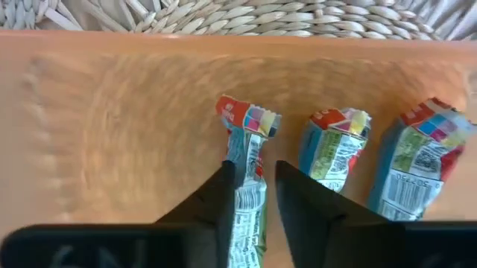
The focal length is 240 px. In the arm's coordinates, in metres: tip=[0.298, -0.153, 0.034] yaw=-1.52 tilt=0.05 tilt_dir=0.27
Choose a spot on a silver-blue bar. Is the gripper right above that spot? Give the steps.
Silver-blue bar: at (247, 159)
Spot straight below the gripper: (260, 173)
Error right in the image ~ -0.006 m
Error up in the image ~ 0.007 m
Image right, in the arm's axes = (cos(yaw), sin(yaw)) = (cos(-1.52), sin(-1.52)) = (0.051, -0.999)
Image up, in the arm's axes = (-sin(yaw), cos(yaw)) = (0.999, 0.051)
Move = error right * image right + error up * image up = -0.006 * (0.051, -0.999) + 0.007 * (0.999, 0.051) = (0.007, 0.006) m
Target = tip + move = (0.298, -0.153) + (0.007, 0.006) = (0.305, -0.147) m
Distance to move = sqrt(0.007**2 + 0.006**2) = 0.009 m
Lined up (within 0.02 m)? 0.009 < 0.02, so yes
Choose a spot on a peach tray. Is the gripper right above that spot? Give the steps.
Peach tray: at (112, 134)
Spot straight below the gripper: (260, 173)
Error right in the image ~ -0.084 m
Error up in the image ~ 0.006 m
Image right, in the arm's axes = (cos(yaw), sin(yaw)) = (cos(-1.52), sin(-1.52)) = (0.051, -0.999)
Image up, in the arm's axes = (-sin(yaw), cos(yaw)) = (0.999, 0.051)
Move = error right * image right + error up * image up = -0.084 * (0.051, -0.999) + 0.006 * (0.999, 0.051) = (0.002, 0.084) m
Target = tip + move = (0.298, -0.153) + (0.002, 0.084) = (0.300, -0.069) m
Distance to move = sqrt(0.002**2 + 0.084**2) = 0.084 m
Lined up (within 0.02 m)? 0.084 >= 0.02, so no
